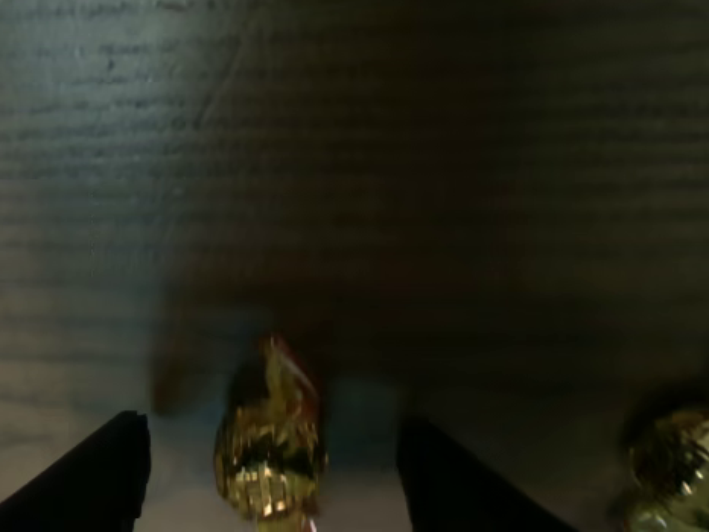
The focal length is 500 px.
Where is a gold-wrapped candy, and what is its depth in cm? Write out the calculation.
Pixel: (271, 456)
Edge pixels: (218, 433), (318, 433)
Apparent span = 318 − 218 = 100 px
Physical span ≈ 1.8 cm
Distance from the camera = focal length × physical span / apparent span = 500 × 1.8 / 100 = 9.0 cm
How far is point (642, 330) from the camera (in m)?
0.09
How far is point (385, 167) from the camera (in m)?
0.08
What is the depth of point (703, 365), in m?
0.09
